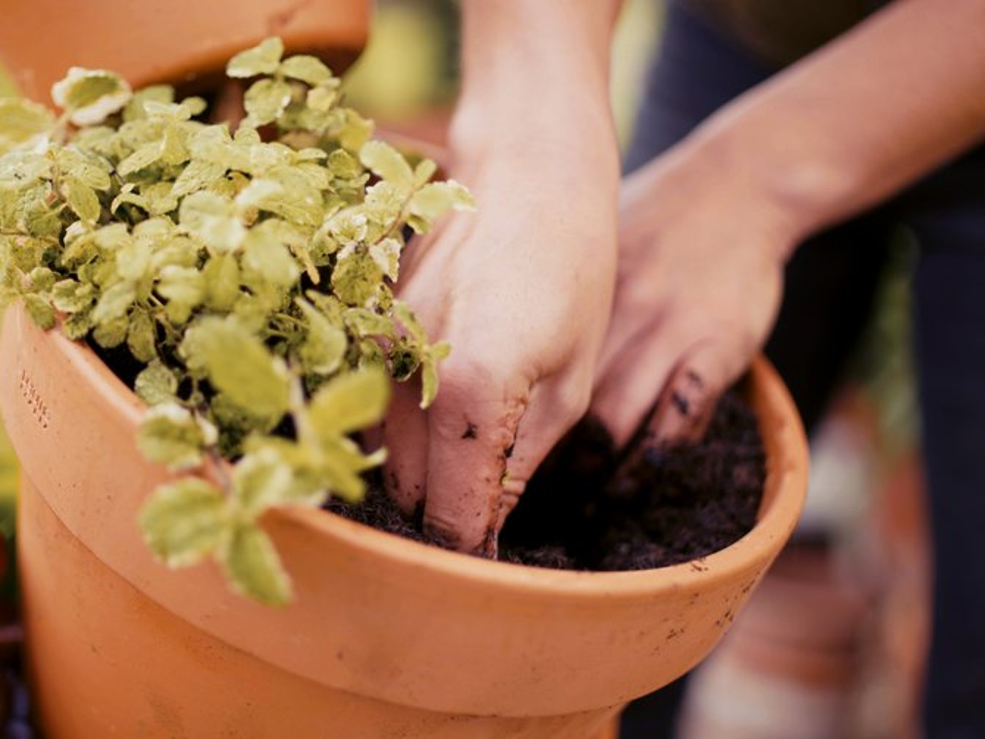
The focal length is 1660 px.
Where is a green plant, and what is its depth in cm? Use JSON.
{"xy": [221, 282], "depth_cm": 55.3}
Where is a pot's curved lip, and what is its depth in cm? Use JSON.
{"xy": [532, 576], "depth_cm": 55.2}
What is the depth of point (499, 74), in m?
0.684
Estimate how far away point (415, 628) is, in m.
0.552
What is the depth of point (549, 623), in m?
0.559
